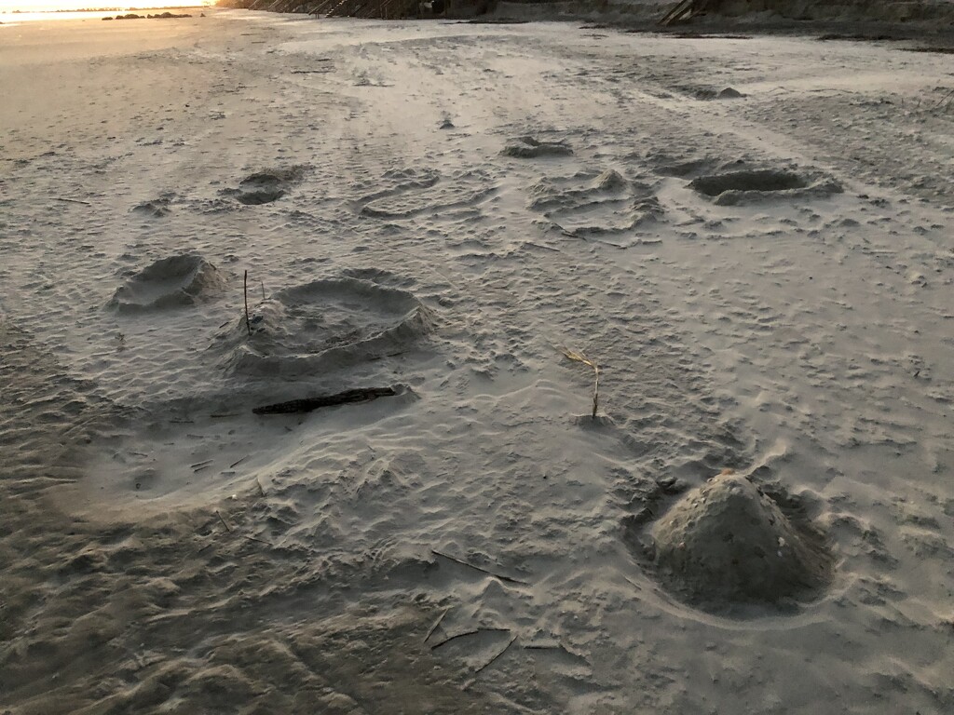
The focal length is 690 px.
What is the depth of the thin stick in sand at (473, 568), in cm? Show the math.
Edges: (430, 552), (525, 585)
Physical size ~ 24.7 cm
Apparent size = sqrt((525 - 430)**2 + (585 - 552)**2) = 101 px
Distance from the camera = focal length * physical size / apparent size = 690 * 24.7 / 101 = 168.7 cm
